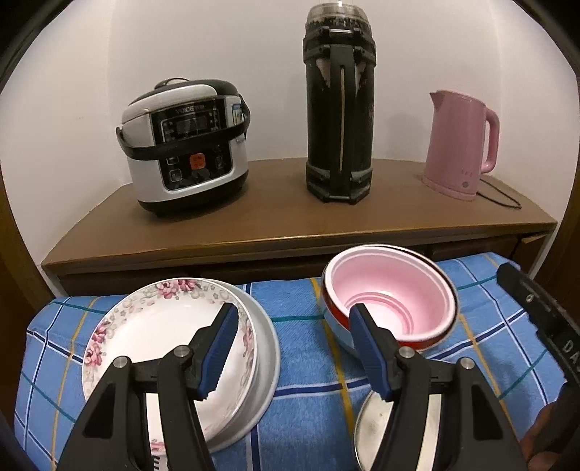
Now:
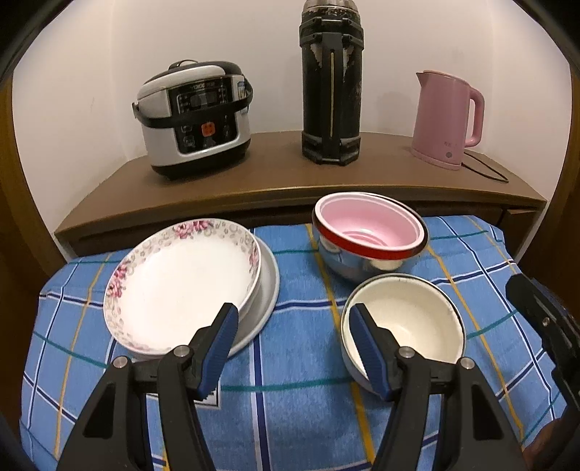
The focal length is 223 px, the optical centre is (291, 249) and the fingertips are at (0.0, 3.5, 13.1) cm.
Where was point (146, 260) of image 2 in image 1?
[126, 321]
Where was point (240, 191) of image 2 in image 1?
[235, 241]
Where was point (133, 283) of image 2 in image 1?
[113, 347]
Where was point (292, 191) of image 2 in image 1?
[295, 241]
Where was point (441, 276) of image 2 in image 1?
[463, 339]
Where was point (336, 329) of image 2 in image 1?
[346, 418]
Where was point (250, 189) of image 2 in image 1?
[246, 238]
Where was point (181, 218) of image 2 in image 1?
[169, 267]
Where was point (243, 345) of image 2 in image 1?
[239, 437]
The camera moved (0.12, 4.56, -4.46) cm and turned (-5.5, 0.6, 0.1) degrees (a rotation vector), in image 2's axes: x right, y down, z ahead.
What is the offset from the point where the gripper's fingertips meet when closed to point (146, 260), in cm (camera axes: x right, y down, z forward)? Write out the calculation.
Same point in image 1: (126, 321)
Lens distortion: too large to triangulate
Depth by eye ~ 22.9 cm
Right of the camera ~ -17.7 cm
Down from the camera ~ 1.4 cm
From the fingertips = (right, down, depth) - fingertips = (-17.7, 1.4, 22.9) - (0.0, 3.5, 13.1) = (-17.7, -2.1, 9.8) cm
Would the fingertips close on that exact spot? no
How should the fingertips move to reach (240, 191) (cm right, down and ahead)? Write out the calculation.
Same point in image 1: (235, 241)
Lens distortion: too large to triangulate
Depth by eye ~ 29.7 cm
Right of the camera ~ -7.1 cm
Down from the camera ~ -8.0 cm
From the fingertips = (right, down, depth) - fingertips = (-7.1, -8.0, 29.7) - (0.0, 3.5, 13.1) = (-7.1, -11.5, 16.6) cm
Would the fingertips close on that exact spot? no
